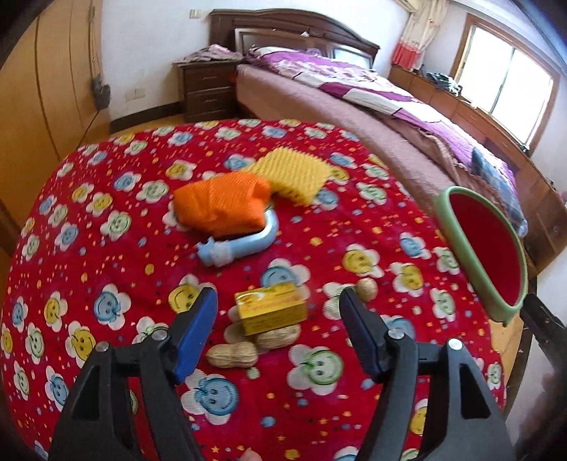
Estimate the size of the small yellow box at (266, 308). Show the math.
Actual size ≈ 4.0 cm
Edges: (239, 315), (303, 299)
Size in the image = √((303 - 239)² + (315 - 299)²) = 66 px
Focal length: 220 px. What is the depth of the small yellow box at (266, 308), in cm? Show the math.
Depth = focal length × actual size / size in the image = 220 × 4.0 / 66 = 13.3 cm
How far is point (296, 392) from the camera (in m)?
0.113
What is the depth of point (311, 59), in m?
1.305
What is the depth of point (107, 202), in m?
0.186
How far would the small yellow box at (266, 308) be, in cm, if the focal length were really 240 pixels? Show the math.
Depth = focal length × actual size / size in the image = 240 × 4.0 / 66 = 14.5 cm
